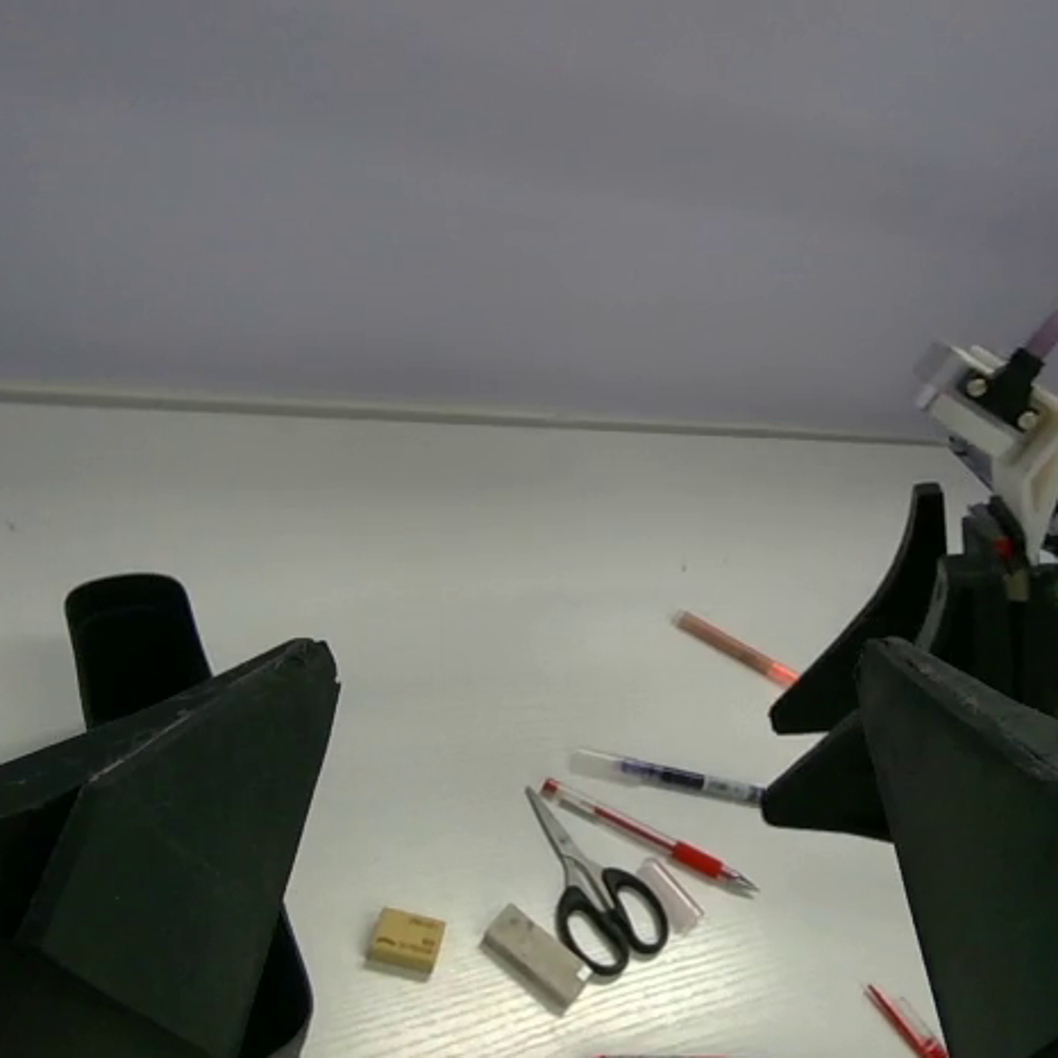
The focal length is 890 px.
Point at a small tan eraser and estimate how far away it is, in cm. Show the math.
Pixel: (407, 941)
Endpoints: (372, 932), (438, 948)
Size in pixels = √((438 - 372)² + (948 - 932)²) = 68 px
Actual size ≈ 3.2 cm
Depth = focal length × actual size / size in pixels = 890 × 3.2 / 68 = 41.9 cm
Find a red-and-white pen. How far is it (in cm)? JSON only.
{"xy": [704, 863], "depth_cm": 50.8}
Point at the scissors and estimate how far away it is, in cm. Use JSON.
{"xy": [593, 891], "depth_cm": 47.9}
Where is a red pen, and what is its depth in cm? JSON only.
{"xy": [902, 1015], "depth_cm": 47.7}
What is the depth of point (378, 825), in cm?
47.1
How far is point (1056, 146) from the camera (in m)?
0.860
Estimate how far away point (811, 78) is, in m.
0.735
